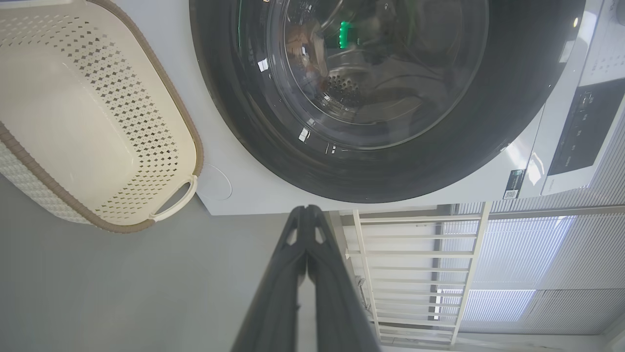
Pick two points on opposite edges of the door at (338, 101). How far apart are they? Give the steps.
True size ~ 44.7 cm
Opposite edges: (214, 101), (544, 101)
Size in pixels = 544 - 214 = 330 px
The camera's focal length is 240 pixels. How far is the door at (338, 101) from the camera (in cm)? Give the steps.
Depth = focal length * true size / size in pixels = 240 * 44.7 / 330 = 32.5 cm
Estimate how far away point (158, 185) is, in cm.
39.7
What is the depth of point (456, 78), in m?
0.324
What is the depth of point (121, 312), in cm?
37.2
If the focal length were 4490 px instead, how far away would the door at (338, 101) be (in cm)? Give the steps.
Depth = focal length * true size / size in pixels = 4490 * 44.7 / 330 = 608.2 cm
